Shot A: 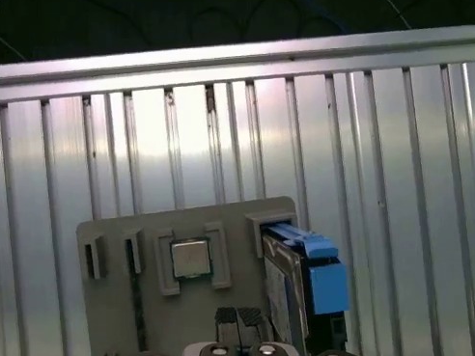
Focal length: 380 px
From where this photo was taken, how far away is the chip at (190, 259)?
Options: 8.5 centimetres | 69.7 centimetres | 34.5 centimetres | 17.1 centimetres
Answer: 34.5 centimetres
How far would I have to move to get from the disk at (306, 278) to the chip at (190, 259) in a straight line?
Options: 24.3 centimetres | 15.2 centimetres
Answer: 15.2 centimetres
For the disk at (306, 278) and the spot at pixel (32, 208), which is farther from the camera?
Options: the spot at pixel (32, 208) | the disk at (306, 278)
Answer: the spot at pixel (32, 208)
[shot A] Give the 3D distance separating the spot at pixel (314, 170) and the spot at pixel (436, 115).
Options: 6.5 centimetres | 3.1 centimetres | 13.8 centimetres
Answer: 13.8 centimetres
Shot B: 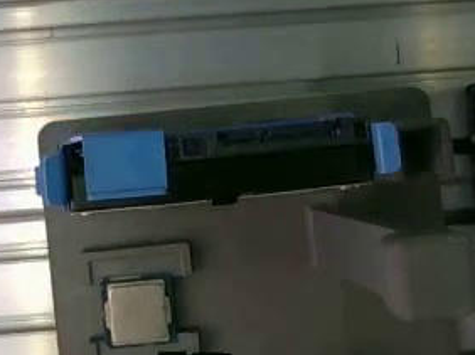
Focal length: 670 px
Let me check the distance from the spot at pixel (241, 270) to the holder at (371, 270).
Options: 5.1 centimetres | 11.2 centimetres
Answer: 11.2 centimetres
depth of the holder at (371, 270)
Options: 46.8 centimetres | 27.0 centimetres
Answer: 27.0 centimetres
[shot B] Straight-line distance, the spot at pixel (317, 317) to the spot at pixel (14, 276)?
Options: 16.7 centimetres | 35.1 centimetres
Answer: 16.7 centimetres
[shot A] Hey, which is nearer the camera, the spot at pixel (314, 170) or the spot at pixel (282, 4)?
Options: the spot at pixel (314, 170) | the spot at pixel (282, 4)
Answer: the spot at pixel (314, 170)
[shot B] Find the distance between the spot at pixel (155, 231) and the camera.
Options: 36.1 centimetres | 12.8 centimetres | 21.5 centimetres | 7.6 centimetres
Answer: 36.1 centimetres
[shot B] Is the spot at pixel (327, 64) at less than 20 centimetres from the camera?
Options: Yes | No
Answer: No
